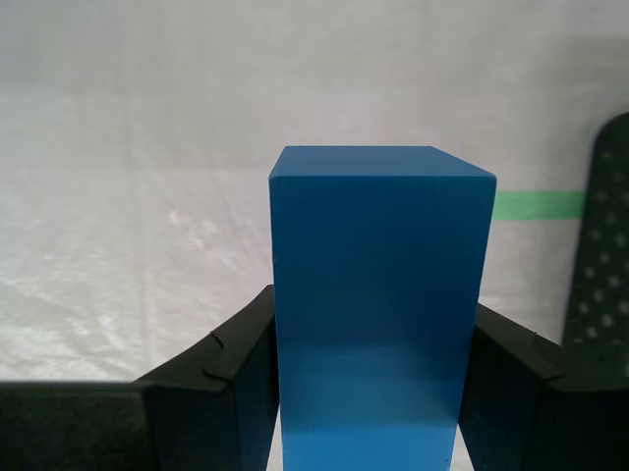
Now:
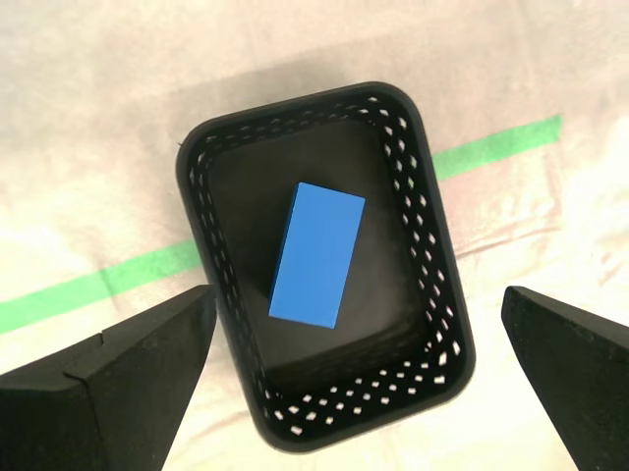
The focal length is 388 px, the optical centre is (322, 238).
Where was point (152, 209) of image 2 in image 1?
[539, 149]
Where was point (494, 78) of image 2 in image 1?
out of view
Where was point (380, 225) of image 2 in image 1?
out of view
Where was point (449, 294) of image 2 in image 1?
out of view
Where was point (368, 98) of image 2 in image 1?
out of view
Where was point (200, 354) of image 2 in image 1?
on the gripper
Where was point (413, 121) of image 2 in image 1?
out of view
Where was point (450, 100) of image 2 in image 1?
out of view
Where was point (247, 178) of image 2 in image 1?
out of view
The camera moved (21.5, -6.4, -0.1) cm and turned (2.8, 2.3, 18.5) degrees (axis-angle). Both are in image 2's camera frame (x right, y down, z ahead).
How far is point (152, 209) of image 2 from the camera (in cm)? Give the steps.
Match in image 1: (539, 149)
Lens distortion: small
Corrected for the turn = (539, 149) rotated by (-2.8, -2.3, -18.5) degrees = (482, 111)
Disparity in x = 482 - 152 = 330 px
Pixels from centre = 482 - 322 = 160 px
Depth = (focal length * move right - pixels from centre * move ahead) / disparity = (388 * 21.5 - 160 * (-0.1)) / 330 = (8342 - (-16)) / 330 = 8358 / 330 = 25.3 cm
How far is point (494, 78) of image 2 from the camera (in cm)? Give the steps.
Match in image 1: out of view, so can't triangulate
Estimated depth: about 28.3 cm
